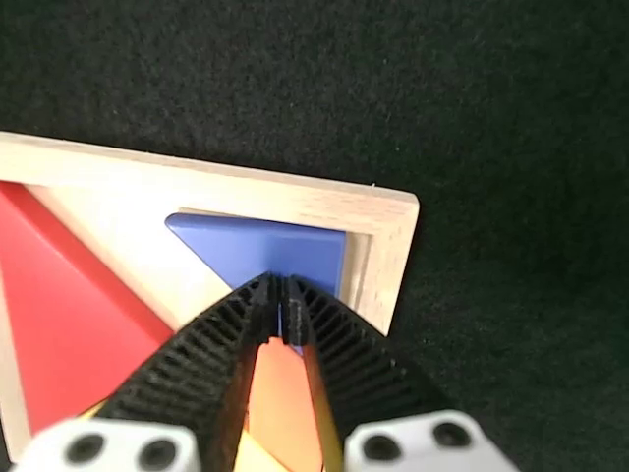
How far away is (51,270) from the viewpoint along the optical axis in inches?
4.86

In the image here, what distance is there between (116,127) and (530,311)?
12.4cm

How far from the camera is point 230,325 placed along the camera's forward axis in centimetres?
10.8

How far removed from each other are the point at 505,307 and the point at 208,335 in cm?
8.4

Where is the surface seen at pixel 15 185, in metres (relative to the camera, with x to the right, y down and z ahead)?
(-0.078, -0.012, 0.119)

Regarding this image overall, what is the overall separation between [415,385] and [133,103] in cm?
9.2

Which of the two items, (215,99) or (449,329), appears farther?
(449,329)

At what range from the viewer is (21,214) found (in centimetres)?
11.8

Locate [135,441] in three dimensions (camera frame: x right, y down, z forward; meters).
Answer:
(-0.028, 0.034, 0.073)

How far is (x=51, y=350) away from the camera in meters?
0.135

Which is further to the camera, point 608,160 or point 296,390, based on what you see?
point 296,390

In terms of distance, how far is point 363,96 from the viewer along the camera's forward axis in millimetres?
107

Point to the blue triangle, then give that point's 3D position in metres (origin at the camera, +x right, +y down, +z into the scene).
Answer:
(260, 247), at (-0.013, 0.005, 0.122)

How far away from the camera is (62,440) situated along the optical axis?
2.86 inches

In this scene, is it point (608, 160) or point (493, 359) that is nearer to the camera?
point (608, 160)

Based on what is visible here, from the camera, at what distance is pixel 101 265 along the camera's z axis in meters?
0.129

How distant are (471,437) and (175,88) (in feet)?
0.318

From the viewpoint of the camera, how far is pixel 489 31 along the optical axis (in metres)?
0.100
